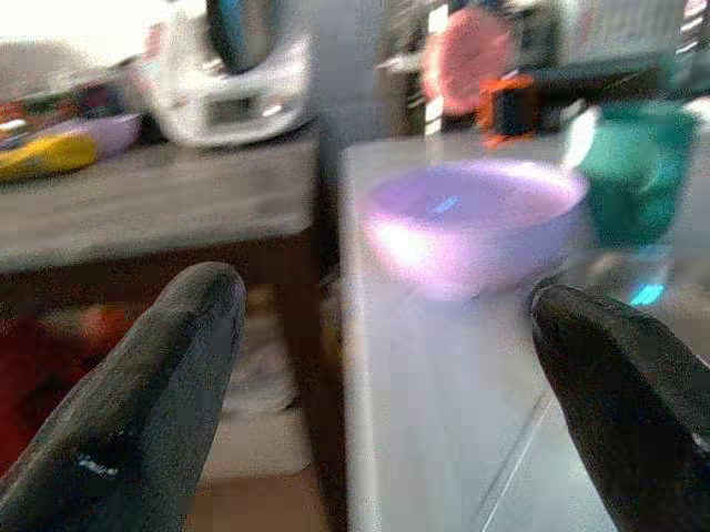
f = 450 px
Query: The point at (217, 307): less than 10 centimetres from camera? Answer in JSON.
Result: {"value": true}
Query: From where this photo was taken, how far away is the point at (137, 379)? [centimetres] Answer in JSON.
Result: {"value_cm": 6.1}
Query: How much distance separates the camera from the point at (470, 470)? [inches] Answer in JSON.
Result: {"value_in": 7.2}
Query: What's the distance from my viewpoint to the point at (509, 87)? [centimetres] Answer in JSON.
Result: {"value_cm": 65.0}
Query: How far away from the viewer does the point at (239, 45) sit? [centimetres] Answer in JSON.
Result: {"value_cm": 81.5}
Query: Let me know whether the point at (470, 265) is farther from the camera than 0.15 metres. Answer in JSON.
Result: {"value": true}
